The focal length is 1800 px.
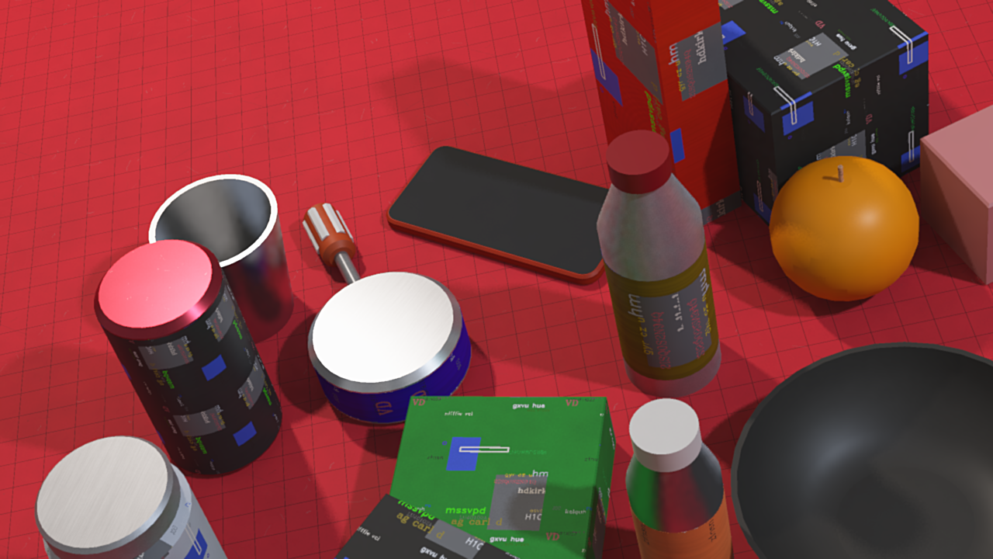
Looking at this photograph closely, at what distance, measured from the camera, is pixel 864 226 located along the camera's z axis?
2.995ft

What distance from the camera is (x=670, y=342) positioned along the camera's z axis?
2.980 ft

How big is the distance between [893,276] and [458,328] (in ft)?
0.752

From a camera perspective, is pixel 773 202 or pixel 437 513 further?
pixel 773 202

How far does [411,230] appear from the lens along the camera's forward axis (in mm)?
1051

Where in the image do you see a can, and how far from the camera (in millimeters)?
(189, 355), 888 millimeters

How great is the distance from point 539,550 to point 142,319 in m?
0.224

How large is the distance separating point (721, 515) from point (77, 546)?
28.4 centimetres

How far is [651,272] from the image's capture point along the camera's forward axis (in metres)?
0.869

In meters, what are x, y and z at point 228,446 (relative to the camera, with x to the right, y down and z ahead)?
(-0.141, 0.088, 0.942)

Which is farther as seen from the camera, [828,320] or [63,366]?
[63,366]

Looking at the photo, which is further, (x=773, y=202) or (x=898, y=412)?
(x=773, y=202)

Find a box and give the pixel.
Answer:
(821, 88)

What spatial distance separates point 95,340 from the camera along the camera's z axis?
1046 mm

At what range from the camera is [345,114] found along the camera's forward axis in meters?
1.139

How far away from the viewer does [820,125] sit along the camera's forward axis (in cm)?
95.4

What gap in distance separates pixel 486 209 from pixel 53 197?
0.289 metres

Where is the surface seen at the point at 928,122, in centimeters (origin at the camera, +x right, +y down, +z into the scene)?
(24.0, -8.7, 99.7)

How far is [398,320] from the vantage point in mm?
965
